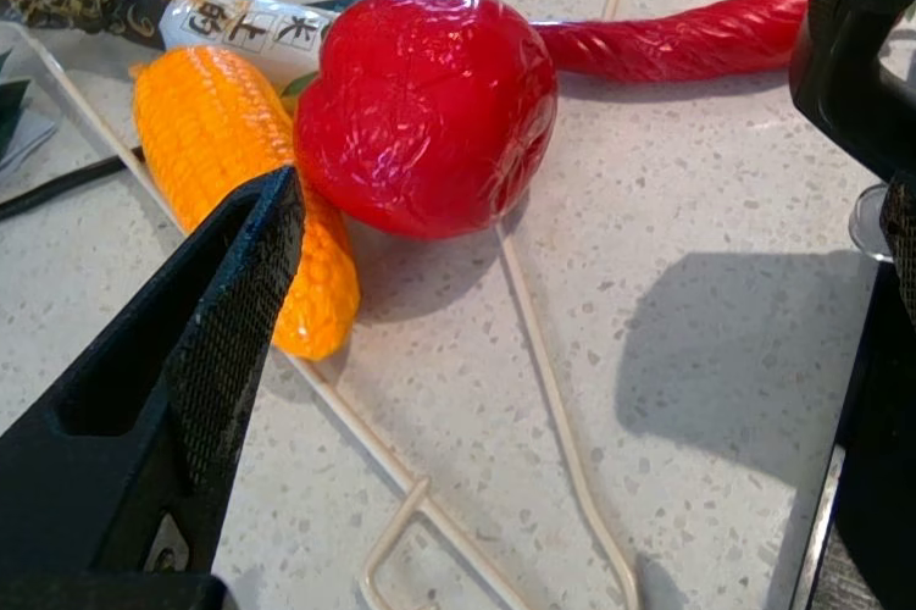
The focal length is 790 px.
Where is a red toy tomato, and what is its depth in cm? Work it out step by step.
Location: (427, 105)
Endpoints: (321, 62), (540, 158)
Size in the image = sqrt((540 - 321)^2 + (158 - 62)^2) = 239 px
Real size: about 6.9 cm
Depth = focal length * real size / size in the image = 790 * 6.9 / 239 = 22.8 cm
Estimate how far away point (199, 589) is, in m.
0.059
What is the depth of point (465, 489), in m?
0.219
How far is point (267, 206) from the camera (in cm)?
11.1
